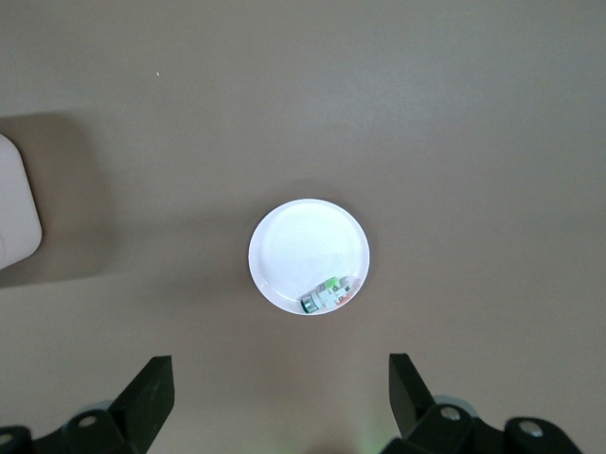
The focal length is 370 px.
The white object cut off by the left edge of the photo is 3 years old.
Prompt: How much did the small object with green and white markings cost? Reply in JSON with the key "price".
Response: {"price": "can't tell from the photo"}

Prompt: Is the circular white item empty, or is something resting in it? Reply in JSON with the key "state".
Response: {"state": "something is resting in it"}

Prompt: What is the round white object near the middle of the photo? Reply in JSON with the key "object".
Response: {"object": "plate"}

Prompt: In a straight line, how far is the spot near <294, 247> from the fingertips? Write numbers in words.
Response: forty-one centimetres

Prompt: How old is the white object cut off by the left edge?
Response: 3 years old

